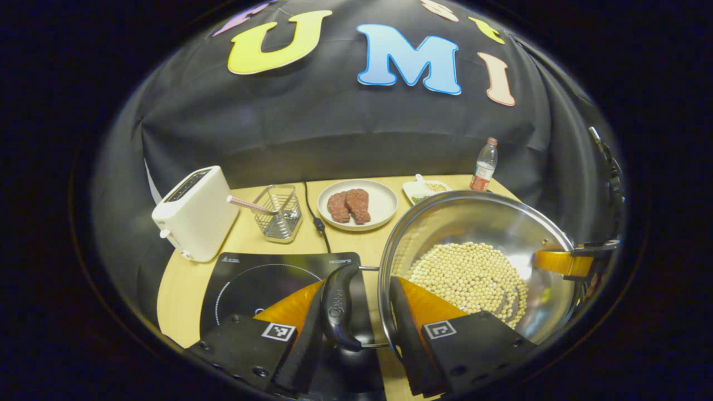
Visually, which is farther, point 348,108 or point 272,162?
point 272,162

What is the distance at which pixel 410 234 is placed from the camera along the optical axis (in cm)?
17.6

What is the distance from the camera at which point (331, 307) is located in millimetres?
93

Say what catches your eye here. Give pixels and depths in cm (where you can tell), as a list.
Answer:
- wire basket (278,211)
- round white plate (379,197): 53.2 cm
- pot (473,262): 18.6 cm
- boxy white toaster (192,220)
- induction cooktop (262,278): 25.0 cm
- black cord (320,225)

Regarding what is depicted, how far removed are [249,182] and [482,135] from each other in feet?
3.13

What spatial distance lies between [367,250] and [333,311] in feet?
0.94

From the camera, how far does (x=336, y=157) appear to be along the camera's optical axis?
0.58m

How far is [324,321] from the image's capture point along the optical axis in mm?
83

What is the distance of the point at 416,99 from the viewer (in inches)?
18.66

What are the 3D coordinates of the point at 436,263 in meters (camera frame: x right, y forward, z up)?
(0.099, 0.193, -0.086)

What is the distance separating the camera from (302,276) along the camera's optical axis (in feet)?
0.85

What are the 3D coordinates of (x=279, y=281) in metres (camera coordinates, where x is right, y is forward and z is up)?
(-0.127, 0.249, -0.148)

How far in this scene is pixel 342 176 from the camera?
62.5cm

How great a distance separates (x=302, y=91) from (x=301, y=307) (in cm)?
58.6

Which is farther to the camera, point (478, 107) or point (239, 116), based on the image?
point (478, 107)

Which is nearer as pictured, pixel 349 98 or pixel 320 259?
pixel 320 259

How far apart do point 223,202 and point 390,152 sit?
555mm

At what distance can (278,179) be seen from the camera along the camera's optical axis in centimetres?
60.3
